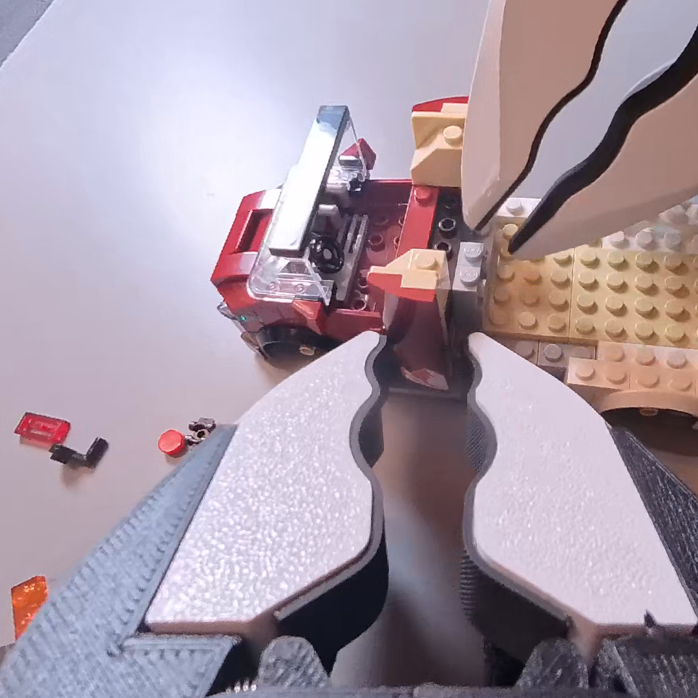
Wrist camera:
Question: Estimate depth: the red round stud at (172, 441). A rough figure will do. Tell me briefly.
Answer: 18 cm.

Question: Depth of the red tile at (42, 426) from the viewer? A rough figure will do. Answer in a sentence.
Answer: The red tile at (42, 426) sits about 19 cm away.

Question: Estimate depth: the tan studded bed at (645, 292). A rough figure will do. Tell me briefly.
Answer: Approximately 14 cm.

